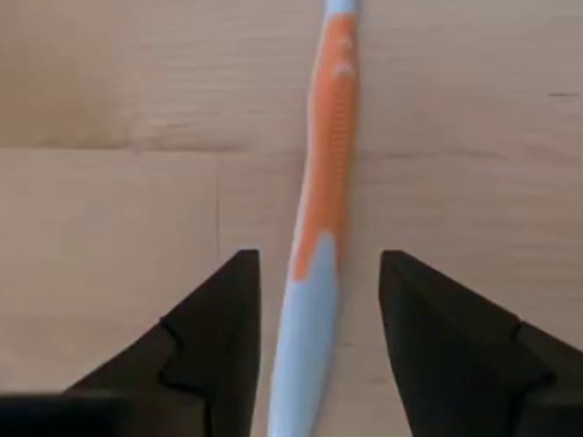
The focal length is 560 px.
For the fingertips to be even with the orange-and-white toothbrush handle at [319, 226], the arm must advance 27mm.
